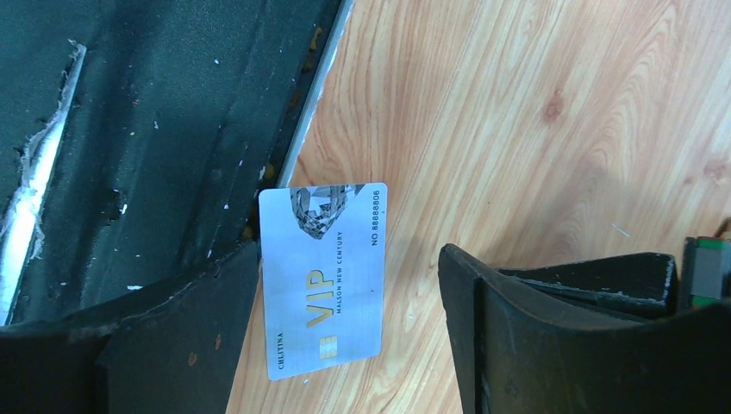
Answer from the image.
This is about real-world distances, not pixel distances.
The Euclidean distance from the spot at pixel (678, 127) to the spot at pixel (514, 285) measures 22cm.
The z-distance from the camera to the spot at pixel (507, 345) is 8cm.
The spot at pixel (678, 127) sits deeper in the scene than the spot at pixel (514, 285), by 13cm.
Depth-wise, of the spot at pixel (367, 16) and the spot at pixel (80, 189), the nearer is the spot at pixel (80, 189).
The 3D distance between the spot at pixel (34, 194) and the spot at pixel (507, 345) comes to 14cm.
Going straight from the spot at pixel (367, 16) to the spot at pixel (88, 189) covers 11cm.
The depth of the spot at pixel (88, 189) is 12cm.
